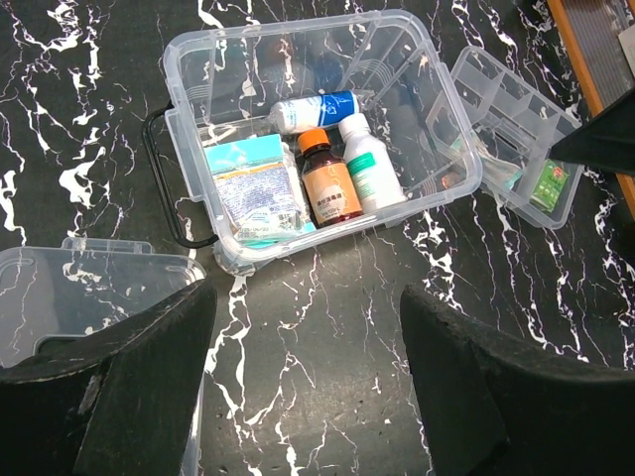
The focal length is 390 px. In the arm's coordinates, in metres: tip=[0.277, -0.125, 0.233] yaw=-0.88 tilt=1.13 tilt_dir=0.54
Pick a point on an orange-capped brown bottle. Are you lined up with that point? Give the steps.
Orange-capped brown bottle: at (333, 200)
Going straight down, the gripper lands at: (238, 314)
Offset right in the picture ≈ 0.076 m
Offset up in the picture ≈ 0.101 m
Picture right, in the arm's axes = (cos(yaw), sin(yaw)) = (cos(-0.88), sin(-0.88)) = (0.637, -0.771)
Picture up, in the arm's axes = (-sin(yaw), cos(yaw)) = (0.771, 0.637)
Move = offset right × picture right + offset up × picture up = 0.076 × (0.637, -0.771) + 0.101 × (0.771, 0.637) = (0.126, 0.006) m
Target = tip + move = (0.277, -0.125) + (0.126, 0.006) = (0.403, -0.119) m
Distance to move = √(0.126² + 0.006²) = 0.126 m
Lined up (within 0.02 m)? 0.126 ≥ 0.02, so no
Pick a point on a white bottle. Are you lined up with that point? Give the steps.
White bottle: at (367, 159)
Going straight down, the gripper lands at: (238, 314)
Offset right in the picture ≈ 0.110 m
Offset up in the picture ≈ 0.145 m
Picture right, in the arm's axes = (cos(yaw), sin(yaw)) = (cos(-0.88), sin(-0.88)) = (0.637, -0.771)
Picture up, in the arm's axes = (-sin(yaw), cos(yaw)) = (0.771, 0.637)
Move = offset right × picture right + offset up × picture up = 0.110 × (0.637, -0.771) + 0.145 × (0.771, 0.637) = (0.182, 0.008) m
Target = tip + move = (0.277, -0.125) + (0.182, 0.008) = (0.459, -0.117) m
Distance to move = √(0.182² + 0.008²) = 0.182 m
Lined up (within 0.02 m)? 0.182 ≥ 0.02, so no
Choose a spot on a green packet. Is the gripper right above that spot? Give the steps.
Green packet: at (552, 180)
Going straight down, the gripper lands at: (238, 314)
Offset right in the picture ≈ 0.356 m
Offset up in the picture ≈ 0.159 m
Picture right, in the arm's axes = (cos(yaw), sin(yaw)) = (cos(-0.88), sin(-0.88)) = (0.637, -0.771)
Picture up, in the arm's axes = (-sin(yaw), cos(yaw)) = (0.771, 0.637)
Move = offset right × picture right + offset up × picture up = 0.356 × (0.637, -0.771) + 0.159 × (0.771, 0.637) = (0.349, -0.173) m
Target = tip + move = (0.277, -0.125) + (0.349, -0.173) = (0.626, -0.298) m
Distance to move = √(0.349² + (-0.173)²) = 0.390 m
Lined up (within 0.02 m)? 0.390 ≥ 0.02, so no
